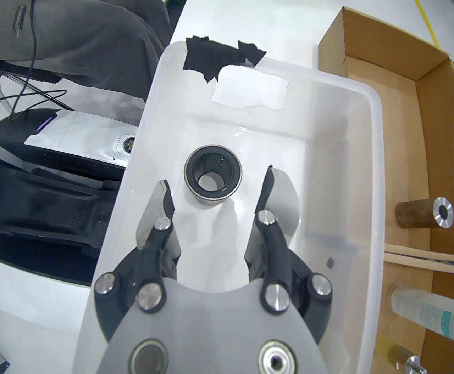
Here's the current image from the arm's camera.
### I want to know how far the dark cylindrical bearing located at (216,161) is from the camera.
It's about 17.0 cm away.

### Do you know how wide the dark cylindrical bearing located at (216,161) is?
It's about 5.1 cm across.

